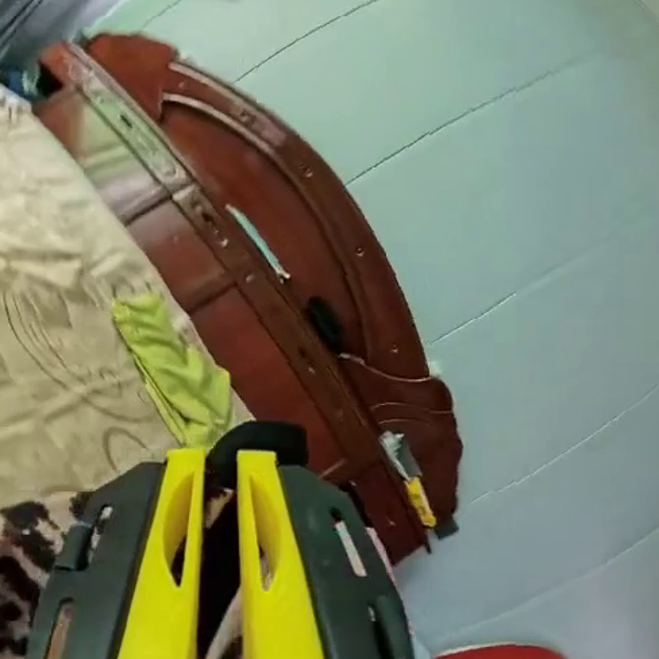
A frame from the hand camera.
Question: Less than 2.7 metres between the lens and the point at (250, 155)? Return JSON.
Answer: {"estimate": true}

Question: What is the direct line distance between the point at (250, 155) and the point at (434, 573) (m)? Round it. Return JSON.
Answer: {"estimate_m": 1.9}

Question: how far is the point at (466, 543) from the point at (543, 462) in real life
[m] Round it. Return JSON.
Answer: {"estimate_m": 0.5}

Question: How far from the point at (158, 162) is the point at (203, 116) (m)? Round it. Return JSON.
Answer: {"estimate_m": 0.3}

Question: How much distance separates the camera from the point at (274, 280) (m)? Round it. Return JSON.
Answer: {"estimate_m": 1.3}

